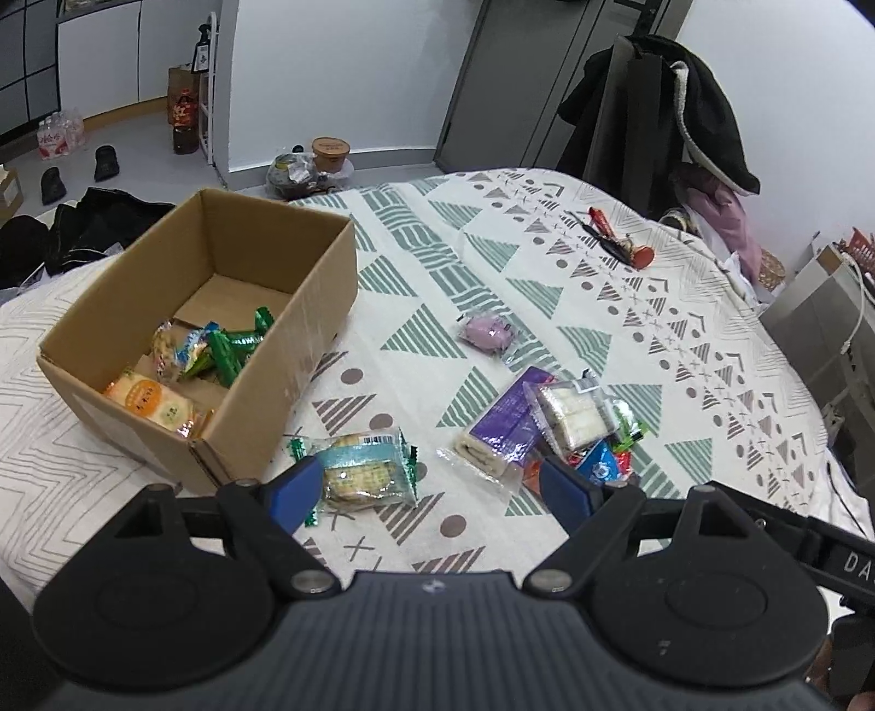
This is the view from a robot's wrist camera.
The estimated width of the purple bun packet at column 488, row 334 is 4.6 cm.
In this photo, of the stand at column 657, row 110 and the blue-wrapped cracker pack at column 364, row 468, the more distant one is the stand.
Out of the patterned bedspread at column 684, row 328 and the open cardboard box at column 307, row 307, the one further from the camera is the patterned bedspread.
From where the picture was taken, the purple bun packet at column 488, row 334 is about 37.0 cm away.
